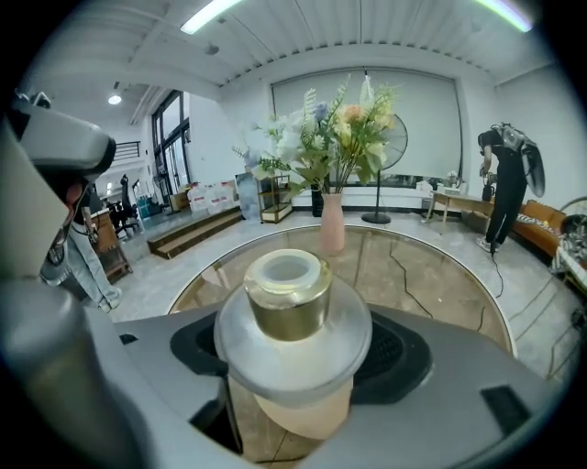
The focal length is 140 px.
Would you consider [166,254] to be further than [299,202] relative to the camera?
No

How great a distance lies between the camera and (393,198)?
183.1cm

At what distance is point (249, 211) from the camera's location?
222.4 centimetres

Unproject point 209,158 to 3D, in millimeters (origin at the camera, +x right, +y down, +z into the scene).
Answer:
(-1988, -1759, 2704)

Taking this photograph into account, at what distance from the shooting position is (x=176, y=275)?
0.958 m

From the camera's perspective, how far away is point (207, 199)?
2215 millimetres

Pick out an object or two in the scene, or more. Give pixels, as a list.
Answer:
- small container (292, 311)

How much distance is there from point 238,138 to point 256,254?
2.918 m

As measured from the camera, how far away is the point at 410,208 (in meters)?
1.775

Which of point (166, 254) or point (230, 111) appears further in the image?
point (230, 111)

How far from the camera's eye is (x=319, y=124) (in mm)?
162

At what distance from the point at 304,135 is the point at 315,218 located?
6.148 feet

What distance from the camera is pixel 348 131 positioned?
17.7cm

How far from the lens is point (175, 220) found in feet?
6.716

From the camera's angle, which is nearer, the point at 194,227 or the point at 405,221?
the point at 405,221

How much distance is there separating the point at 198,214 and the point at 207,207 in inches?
8.53

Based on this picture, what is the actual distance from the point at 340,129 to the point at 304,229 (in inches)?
12.90

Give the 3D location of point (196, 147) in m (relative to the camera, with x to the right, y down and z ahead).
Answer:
(-2.438, -2.149, 2.688)
